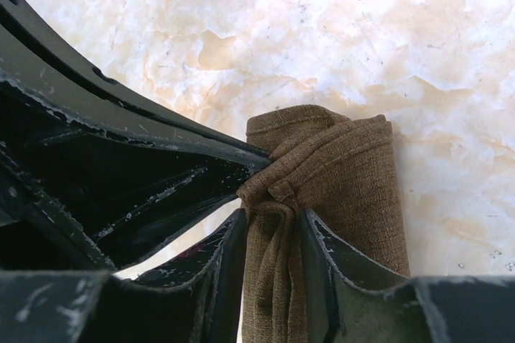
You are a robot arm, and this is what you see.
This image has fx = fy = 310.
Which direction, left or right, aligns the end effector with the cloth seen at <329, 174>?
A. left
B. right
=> B. right
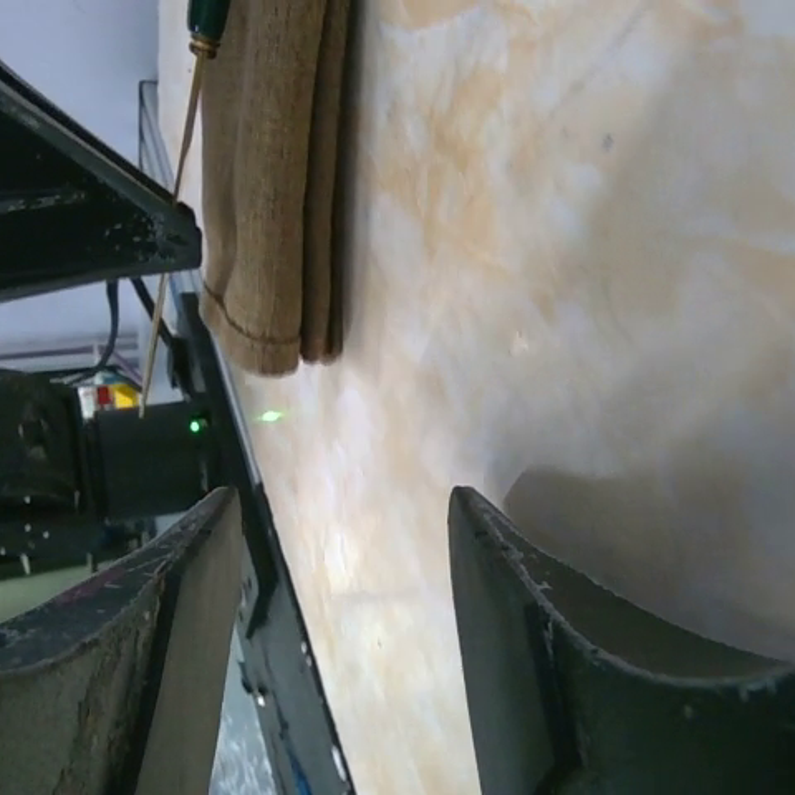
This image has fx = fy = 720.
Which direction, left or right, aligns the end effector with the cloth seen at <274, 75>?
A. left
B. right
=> A. left
